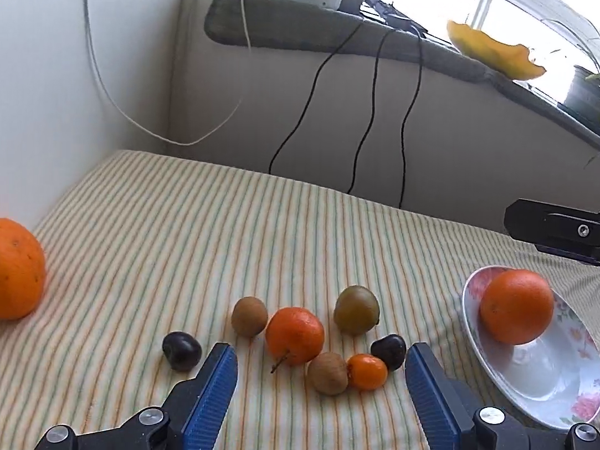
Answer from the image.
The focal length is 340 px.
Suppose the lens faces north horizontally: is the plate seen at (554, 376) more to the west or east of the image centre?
east
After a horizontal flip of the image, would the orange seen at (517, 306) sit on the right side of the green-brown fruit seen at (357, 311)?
no
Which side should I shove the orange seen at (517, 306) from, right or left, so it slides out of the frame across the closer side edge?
left
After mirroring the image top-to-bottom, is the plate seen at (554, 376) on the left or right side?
right
